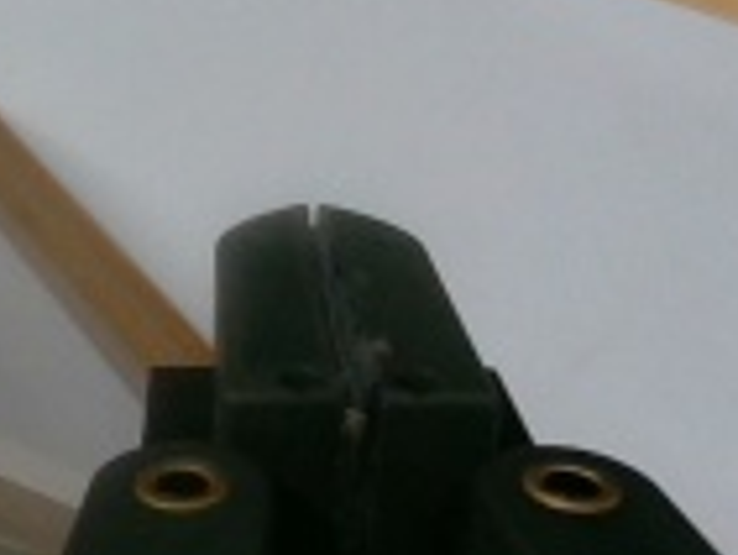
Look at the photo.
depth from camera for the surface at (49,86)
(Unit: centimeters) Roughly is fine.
34 cm
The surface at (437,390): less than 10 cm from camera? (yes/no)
Yes
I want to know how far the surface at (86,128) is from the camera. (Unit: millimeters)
329 mm
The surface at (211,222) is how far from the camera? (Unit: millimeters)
301 mm
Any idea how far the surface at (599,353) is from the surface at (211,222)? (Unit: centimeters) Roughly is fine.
10 cm
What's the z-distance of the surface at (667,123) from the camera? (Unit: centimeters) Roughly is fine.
32 cm
